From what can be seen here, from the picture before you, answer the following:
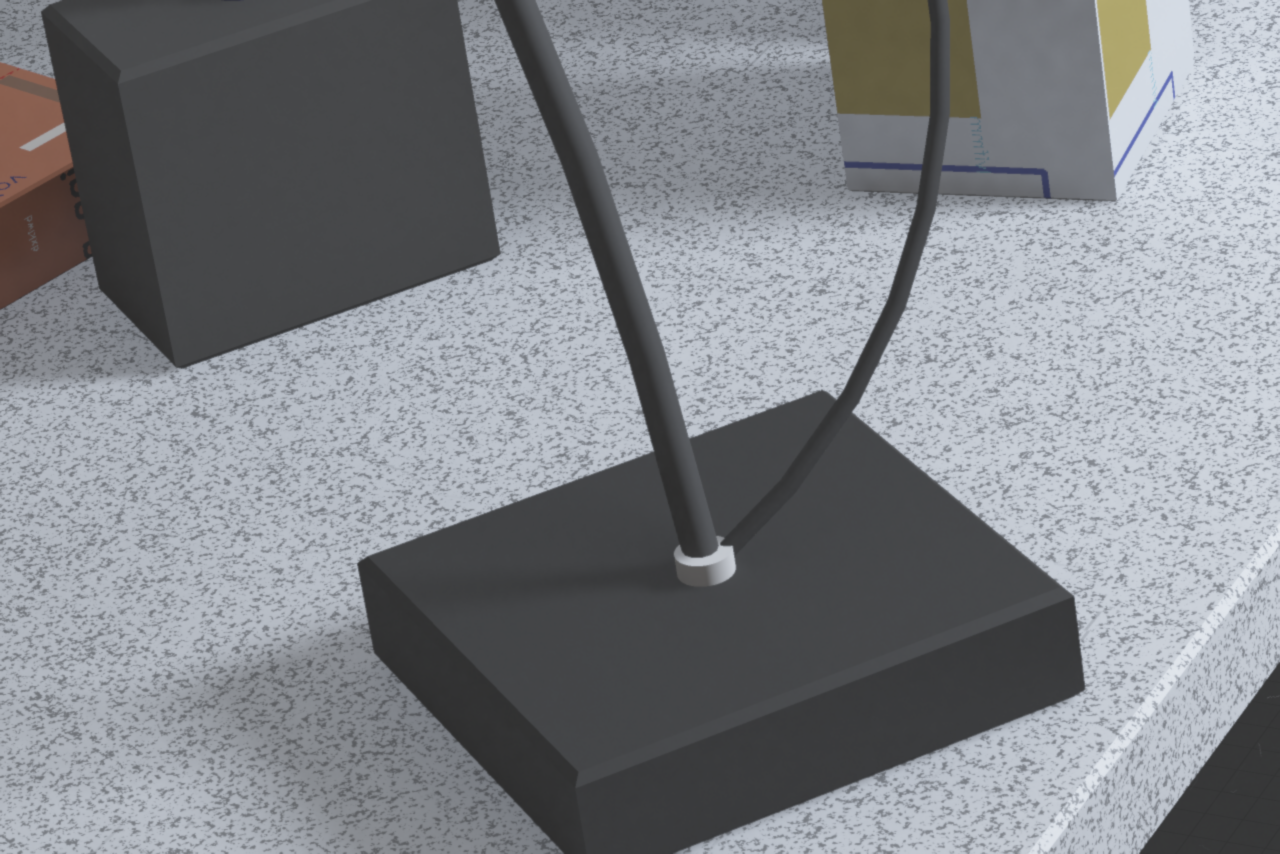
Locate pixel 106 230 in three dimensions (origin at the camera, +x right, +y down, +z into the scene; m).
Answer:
(-0.128, -0.047, 1.367)

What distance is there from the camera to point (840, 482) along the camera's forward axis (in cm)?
121.1

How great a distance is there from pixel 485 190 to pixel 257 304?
6.2 cm

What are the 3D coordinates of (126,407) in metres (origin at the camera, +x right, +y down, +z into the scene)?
(-0.121, -0.005, 1.341)

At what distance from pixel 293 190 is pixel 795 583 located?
222 millimetres

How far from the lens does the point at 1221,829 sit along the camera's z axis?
2.365m

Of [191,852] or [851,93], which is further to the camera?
[851,93]

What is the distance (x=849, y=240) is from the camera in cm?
136.4

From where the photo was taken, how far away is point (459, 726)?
118.4 centimetres

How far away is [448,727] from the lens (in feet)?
3.909

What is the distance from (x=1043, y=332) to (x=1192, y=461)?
0.073 metres

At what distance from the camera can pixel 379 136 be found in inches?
53.17

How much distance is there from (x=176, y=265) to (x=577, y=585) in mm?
192

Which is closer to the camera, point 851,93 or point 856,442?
point 856,442

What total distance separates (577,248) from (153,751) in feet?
0.736

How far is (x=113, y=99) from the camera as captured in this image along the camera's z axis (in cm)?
132.2

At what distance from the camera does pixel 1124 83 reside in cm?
136.1

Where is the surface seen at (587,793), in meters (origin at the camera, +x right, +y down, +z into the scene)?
(-0.010, 0.072, 1.127)

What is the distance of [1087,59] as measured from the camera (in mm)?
1344

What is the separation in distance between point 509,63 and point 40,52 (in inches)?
5.29

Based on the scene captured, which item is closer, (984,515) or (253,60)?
(984,515)
